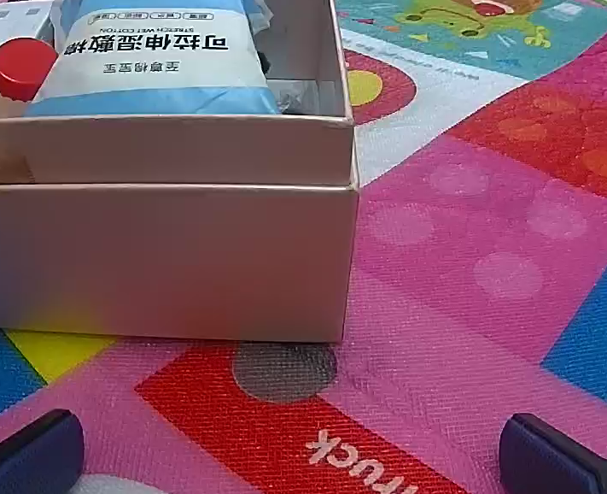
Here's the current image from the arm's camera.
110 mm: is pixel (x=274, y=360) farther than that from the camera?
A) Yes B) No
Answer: A)
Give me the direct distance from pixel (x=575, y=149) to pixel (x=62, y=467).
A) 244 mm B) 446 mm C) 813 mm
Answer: A)
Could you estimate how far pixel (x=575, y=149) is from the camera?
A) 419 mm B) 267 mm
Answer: B)
